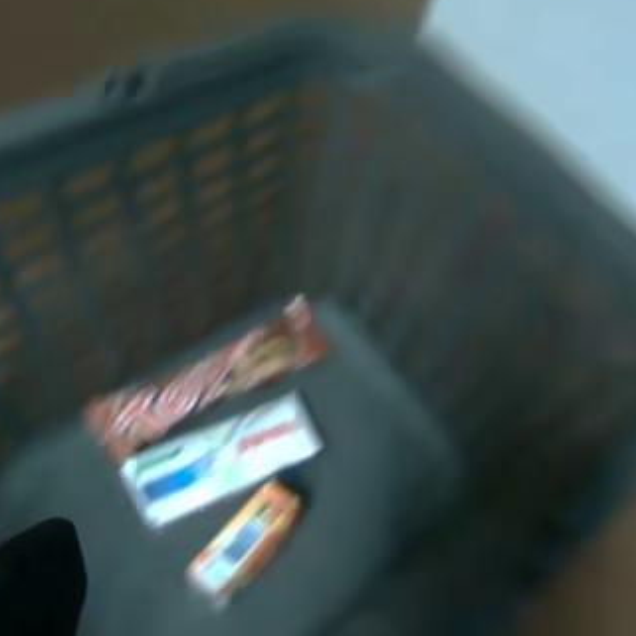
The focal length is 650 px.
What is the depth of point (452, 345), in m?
0.460
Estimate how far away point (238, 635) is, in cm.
41.6
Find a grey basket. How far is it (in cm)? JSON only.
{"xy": [4, 264], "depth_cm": 32.5}
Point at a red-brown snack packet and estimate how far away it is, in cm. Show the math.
Pixel: (133, 415)
Endpoints: (98, 436), (314, 323)
Span in the image = sqrt((314 - 98)^2 + (436 - 323)^2) = 244 px
Actual span: about 18.2 cm
Depth = focal length * actual span / span in the image = 650 * 18.2 / 244 = 48.5 cm
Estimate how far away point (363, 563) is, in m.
0.452
